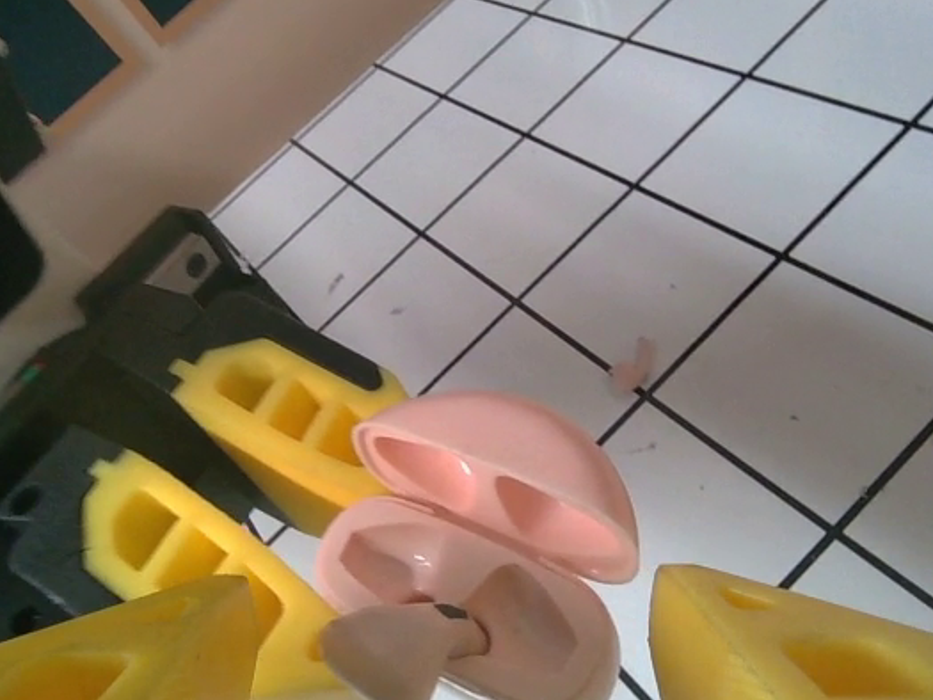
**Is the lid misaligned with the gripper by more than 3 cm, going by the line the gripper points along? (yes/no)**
No.

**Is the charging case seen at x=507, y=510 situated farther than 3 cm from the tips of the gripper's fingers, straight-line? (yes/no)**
No.

